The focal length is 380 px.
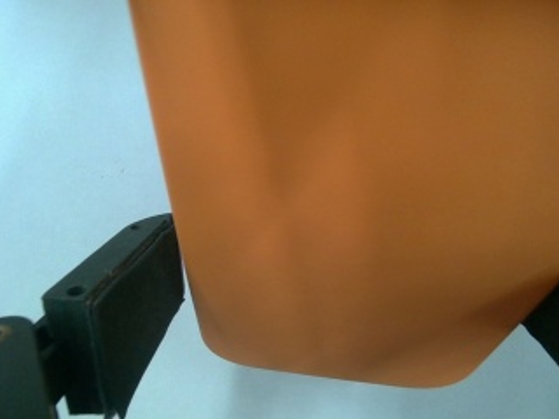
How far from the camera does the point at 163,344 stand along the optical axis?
15.5 centimetres

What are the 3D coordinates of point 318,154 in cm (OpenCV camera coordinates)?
(0.6, -0.8, 5.5)

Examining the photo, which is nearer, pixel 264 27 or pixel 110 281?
pixel 264 27

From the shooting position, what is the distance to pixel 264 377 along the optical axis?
0.488 feet

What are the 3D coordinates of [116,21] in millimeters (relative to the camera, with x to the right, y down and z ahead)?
(-82, -95, 196)

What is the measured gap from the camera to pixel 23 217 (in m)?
0.175

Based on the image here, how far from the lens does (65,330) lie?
0.063 metres

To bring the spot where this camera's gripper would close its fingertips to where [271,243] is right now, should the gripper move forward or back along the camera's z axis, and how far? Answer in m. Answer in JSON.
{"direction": "back", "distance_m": 0.039}

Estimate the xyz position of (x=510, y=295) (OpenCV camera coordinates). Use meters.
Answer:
(0.045, 0.017, 0.071)

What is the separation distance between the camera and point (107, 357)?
0.066 m

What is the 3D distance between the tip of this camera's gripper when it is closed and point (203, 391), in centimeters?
8.7

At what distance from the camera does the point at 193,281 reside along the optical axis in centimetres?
7.9

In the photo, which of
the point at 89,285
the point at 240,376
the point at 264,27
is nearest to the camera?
the point at 264,27

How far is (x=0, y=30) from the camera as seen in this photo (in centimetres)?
20.1

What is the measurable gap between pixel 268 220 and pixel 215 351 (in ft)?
0.195

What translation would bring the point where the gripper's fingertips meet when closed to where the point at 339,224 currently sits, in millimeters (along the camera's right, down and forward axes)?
(-6, -5, -50)

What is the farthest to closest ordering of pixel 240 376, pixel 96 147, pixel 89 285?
pixel 96 147 → pixel 240 376 → pixel 89 285

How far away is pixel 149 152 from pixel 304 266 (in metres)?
0.125

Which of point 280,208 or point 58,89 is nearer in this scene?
point 280,208

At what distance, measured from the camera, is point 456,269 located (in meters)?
0.070

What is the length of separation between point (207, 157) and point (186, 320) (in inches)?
4.45

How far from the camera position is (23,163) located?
7.13 inches

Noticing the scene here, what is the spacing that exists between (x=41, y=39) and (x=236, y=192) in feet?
0.631

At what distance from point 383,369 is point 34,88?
7.90 inches

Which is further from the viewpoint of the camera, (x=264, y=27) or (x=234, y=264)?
(x=234, y=264)

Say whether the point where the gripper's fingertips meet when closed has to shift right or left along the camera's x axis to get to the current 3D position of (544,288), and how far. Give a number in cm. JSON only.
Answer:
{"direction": "right", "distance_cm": 3.1}

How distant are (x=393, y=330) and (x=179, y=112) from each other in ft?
0.222
